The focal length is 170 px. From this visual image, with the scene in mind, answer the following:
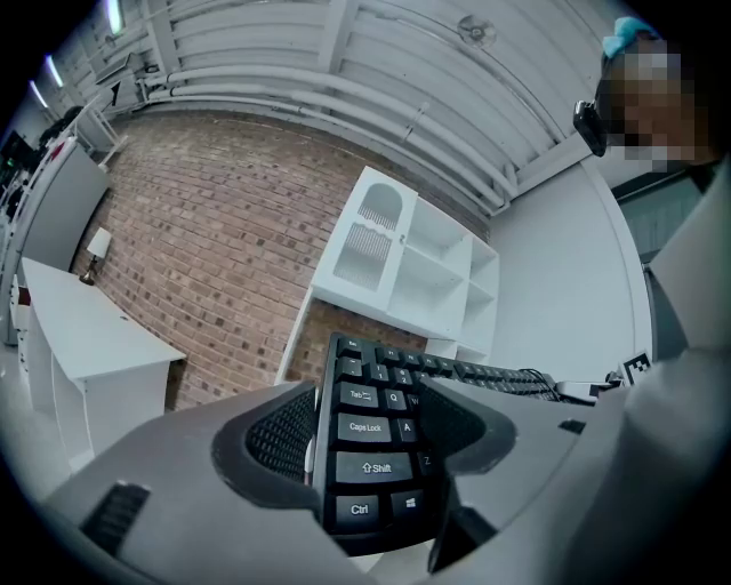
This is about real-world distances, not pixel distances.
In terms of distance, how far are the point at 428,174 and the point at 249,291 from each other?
63.83 inches

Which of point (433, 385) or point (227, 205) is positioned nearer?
point (433, 385)

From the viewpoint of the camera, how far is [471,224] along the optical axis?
1386 mm

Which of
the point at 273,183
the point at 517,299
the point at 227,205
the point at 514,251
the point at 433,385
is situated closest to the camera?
the point at 433,385

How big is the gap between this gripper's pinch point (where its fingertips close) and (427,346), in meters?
0.932

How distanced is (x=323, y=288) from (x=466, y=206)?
163.0cm

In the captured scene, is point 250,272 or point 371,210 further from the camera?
point 250,272

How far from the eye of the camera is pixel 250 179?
0.853 m

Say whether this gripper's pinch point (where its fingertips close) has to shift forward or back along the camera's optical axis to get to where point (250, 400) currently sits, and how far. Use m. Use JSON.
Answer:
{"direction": "back", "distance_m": 0.042}

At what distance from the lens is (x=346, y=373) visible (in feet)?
0.372

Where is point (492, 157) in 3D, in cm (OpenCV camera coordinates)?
(116.4, -123.7, 110.5)

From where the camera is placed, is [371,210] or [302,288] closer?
[371,210]

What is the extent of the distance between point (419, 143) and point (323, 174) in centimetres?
72.3

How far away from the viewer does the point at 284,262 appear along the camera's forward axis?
2.823ft

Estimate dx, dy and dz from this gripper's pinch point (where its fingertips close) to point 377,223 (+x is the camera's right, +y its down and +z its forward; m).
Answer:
(0.047, -0.357, 0.610)

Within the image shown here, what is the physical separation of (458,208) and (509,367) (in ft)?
4.471

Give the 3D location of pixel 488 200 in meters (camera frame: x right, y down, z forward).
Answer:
(1.107, -0.830, 1.244)

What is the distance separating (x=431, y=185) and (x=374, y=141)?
0.612 metres

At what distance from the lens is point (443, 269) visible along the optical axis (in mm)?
807

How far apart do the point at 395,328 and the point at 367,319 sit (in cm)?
18.5

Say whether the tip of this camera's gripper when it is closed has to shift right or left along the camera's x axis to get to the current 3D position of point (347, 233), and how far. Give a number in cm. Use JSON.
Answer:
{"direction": "left", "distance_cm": 7.5}

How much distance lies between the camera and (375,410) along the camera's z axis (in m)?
0.100

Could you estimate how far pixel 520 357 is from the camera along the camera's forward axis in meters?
0.868

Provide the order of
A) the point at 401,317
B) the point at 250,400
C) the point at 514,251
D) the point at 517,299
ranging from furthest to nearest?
the point at 514,251 > the point at 517,299 > the point at 401,317 > the point at 250,400

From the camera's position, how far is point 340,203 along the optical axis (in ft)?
3.321

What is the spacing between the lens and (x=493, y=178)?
39.03 inches

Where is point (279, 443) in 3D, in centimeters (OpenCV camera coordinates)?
(-4.3, 7.6, 6.4)
